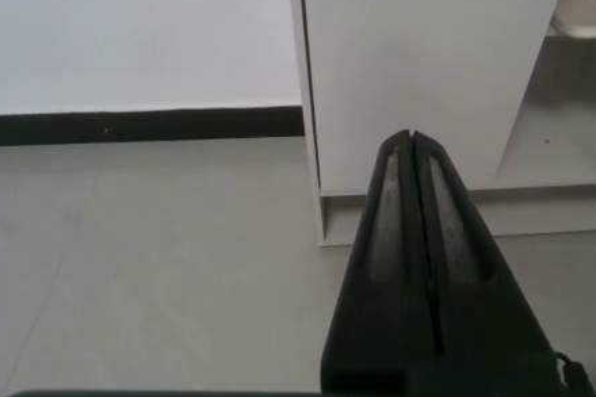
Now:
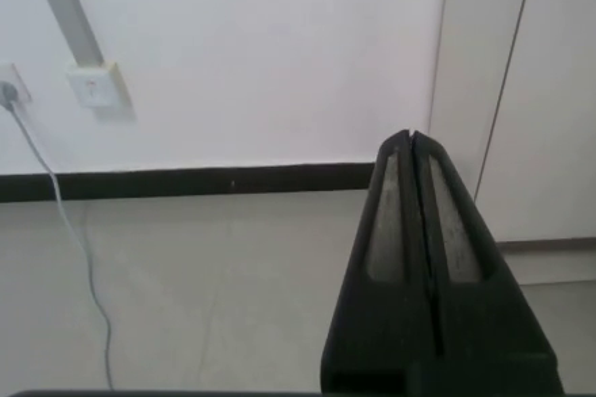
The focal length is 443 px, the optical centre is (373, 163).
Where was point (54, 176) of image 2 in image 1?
out of view
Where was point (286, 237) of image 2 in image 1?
[153, 189]
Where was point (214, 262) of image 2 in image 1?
[70, 214]
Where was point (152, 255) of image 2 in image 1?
[3, 207]
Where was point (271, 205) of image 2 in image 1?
[143, 154]
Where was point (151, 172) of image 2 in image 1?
[3, 118]
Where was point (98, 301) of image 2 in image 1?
out of view
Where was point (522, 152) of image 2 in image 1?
[342, 86]
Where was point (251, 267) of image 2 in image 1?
[108, 220]
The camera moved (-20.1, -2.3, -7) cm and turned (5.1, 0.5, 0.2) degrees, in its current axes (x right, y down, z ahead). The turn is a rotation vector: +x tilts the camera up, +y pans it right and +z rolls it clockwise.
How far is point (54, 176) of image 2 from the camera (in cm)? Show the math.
Same point in image 1: out of view, so can't triangulate
Depth by eye ≈ 72.9 cm
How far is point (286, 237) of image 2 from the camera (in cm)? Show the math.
Same point in image 1: (153, 189)
Lens distortion: small
Corrected for the turn = (153, 189) rotated by (-5.1, -0.5, -0.2) degrees = (146, 230)
Shift in x = 146 − 286 = -140 px
Pixels from centre = 146 − 373 = -227 px
Depth = (focal length × move right − pixels from centre × move ahead) ÷ shift = (443 × (-20.1) − (-227) × (-7)) ÷ (-140) = (-8904.3 − 1589) ÷ (-140) = -10493.3 ÷ (-140) = 75.0 cm
